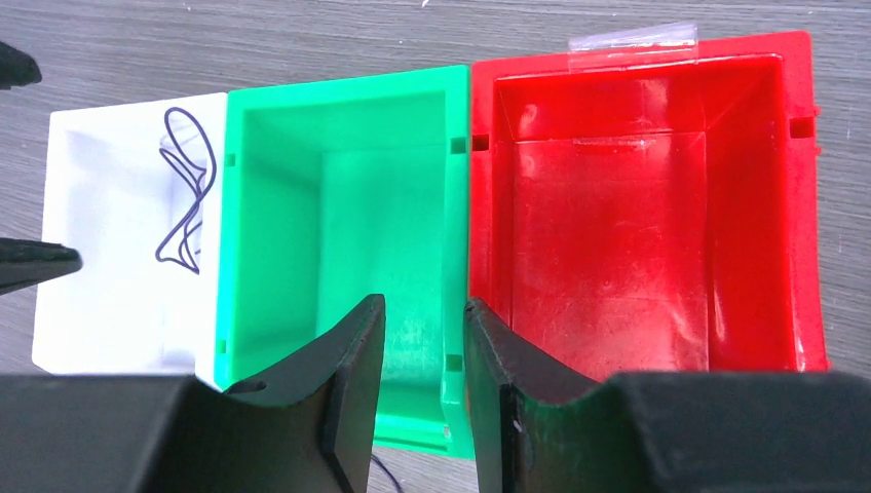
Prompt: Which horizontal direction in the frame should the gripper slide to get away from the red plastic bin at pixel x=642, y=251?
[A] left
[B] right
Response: A

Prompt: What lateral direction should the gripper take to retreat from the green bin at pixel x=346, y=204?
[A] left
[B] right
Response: B

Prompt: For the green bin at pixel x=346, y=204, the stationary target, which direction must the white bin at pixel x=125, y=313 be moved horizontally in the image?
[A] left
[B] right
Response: B

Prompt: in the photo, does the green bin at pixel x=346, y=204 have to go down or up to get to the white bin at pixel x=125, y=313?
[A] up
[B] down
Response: B

